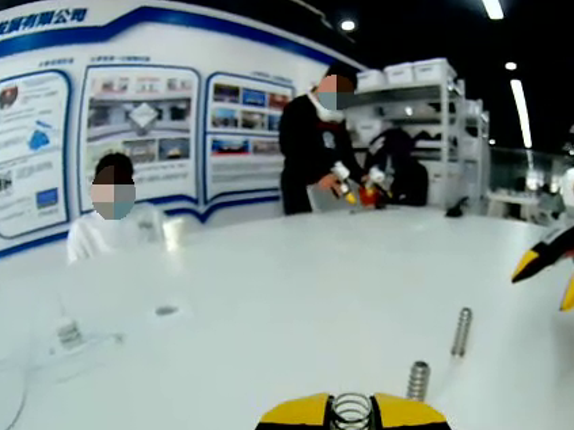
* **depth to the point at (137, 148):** 186.9 centimetres
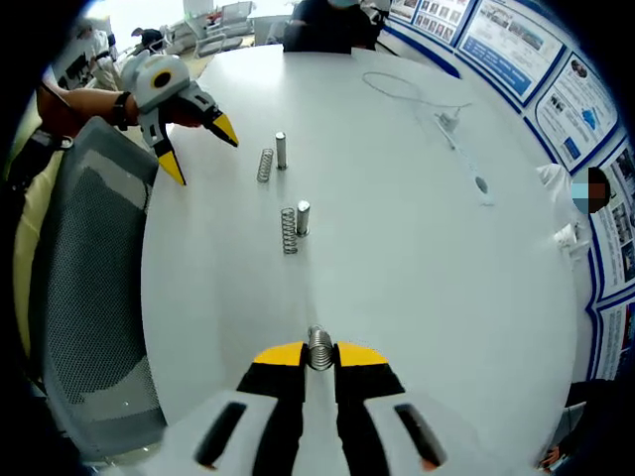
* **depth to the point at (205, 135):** 28.1 centimetres
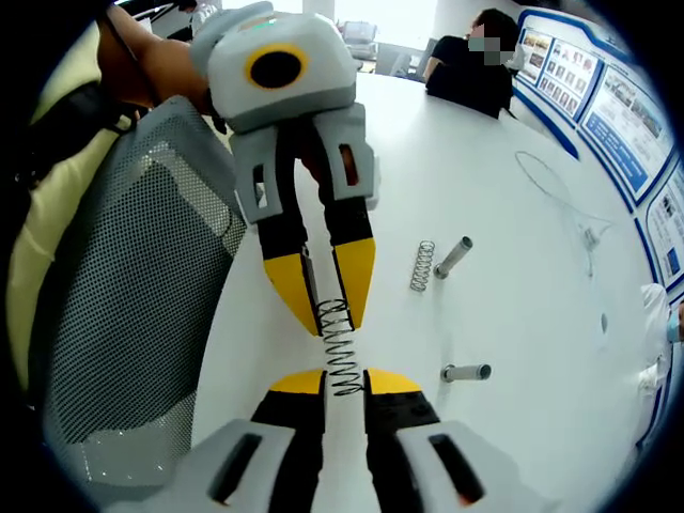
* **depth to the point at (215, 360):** 16.6 centimetres
